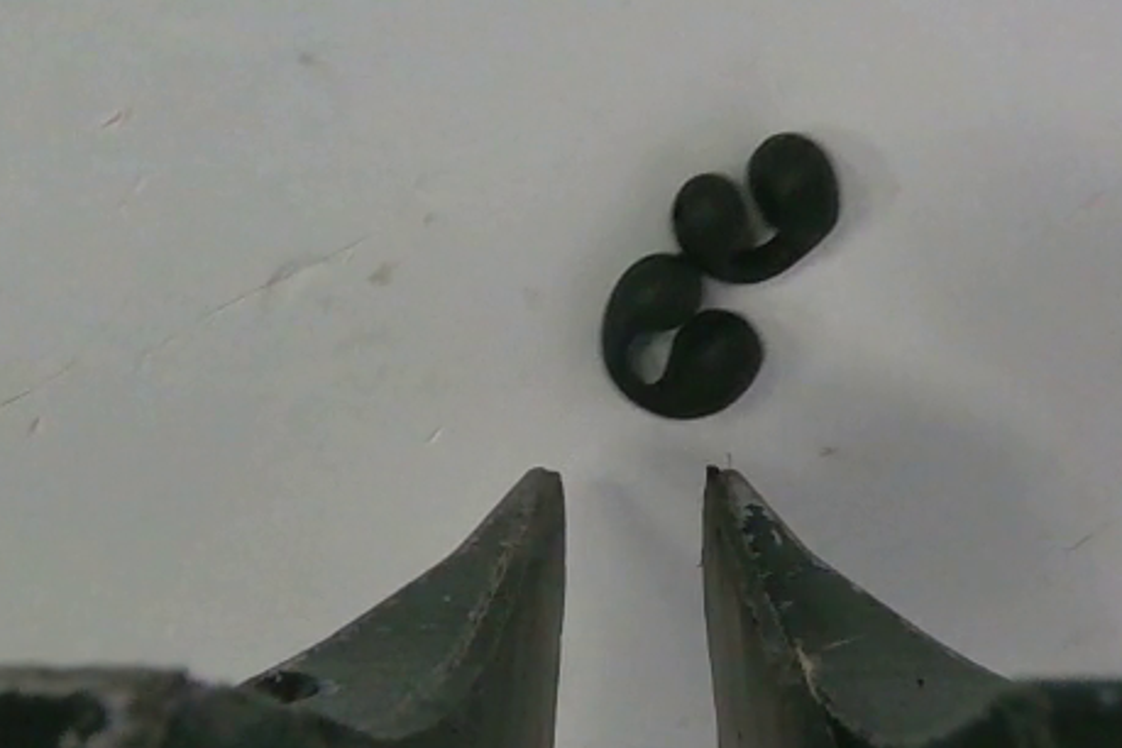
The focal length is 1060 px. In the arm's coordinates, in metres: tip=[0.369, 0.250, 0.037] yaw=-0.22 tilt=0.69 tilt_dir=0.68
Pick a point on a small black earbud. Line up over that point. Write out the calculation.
Small black earbud: at (658, 297)
Where the gripper would land: (564, 429)
Gap right in the image ≈ 0.013 m
Gap up in the image ≈ 0.022 m
Image right, in the arm's axes = (cos(yaw), sin(yaw)) = (cos(-0.22), sin(-0.22)) = (0.976, -0.218)
Image up, in the arm's axes = (-sin(yaw), cos(yaw)) = (0.218, 0.976)
Move = gap right × image right + gap up × image up = 0.013 × (0.976, -0.218) + 0.022 × (0.218, 0.976) = (0.017, 0.019) m
Target = tip + move = (0.369, 0.250) + (0.017, 0.019) = (0.386, 0.269) m
Length of the move = √(0.017² + 0.019²) = 0.025 m
Lined up already (within 0.02 m)? 0.025 ≥ 0.02, so no
